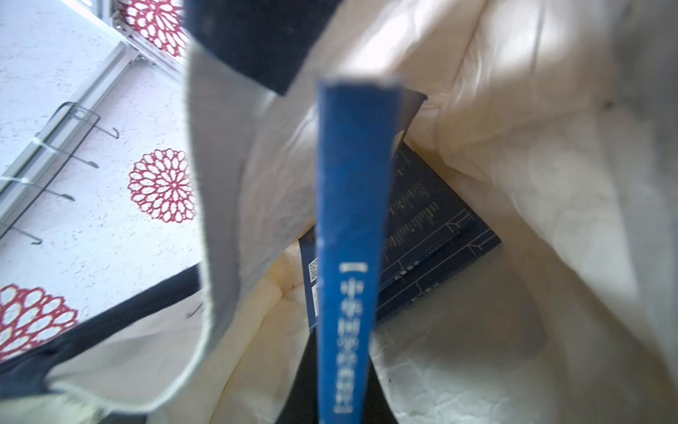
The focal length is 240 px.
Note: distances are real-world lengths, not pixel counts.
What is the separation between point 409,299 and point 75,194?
0.63m

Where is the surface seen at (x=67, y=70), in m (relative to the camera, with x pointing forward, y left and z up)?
(0.469, 0.533, 0.254)

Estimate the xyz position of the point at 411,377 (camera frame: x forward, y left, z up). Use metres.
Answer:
(0.180, -0.058, -0.120)

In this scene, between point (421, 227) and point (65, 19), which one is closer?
point (421, 227)

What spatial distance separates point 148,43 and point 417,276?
0.72 m

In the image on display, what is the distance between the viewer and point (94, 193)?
1.557 feet

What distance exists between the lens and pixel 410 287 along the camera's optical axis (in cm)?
19.2

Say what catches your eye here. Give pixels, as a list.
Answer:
- dark blue book [348, 239]

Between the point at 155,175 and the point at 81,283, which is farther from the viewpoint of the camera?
the point at 155,175

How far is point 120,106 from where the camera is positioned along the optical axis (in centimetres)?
51.5

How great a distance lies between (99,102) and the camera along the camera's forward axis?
484mm

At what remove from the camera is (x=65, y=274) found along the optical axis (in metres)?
0.44

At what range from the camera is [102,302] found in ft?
1.54

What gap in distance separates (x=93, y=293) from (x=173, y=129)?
1.200 ft

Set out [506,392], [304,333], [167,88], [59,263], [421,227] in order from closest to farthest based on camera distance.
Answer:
[506,392] < [421,227] < [304,333] < [59,263] < [167,88]

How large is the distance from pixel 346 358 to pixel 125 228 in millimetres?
630

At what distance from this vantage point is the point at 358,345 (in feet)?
0.20

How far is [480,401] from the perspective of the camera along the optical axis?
0.494 feet
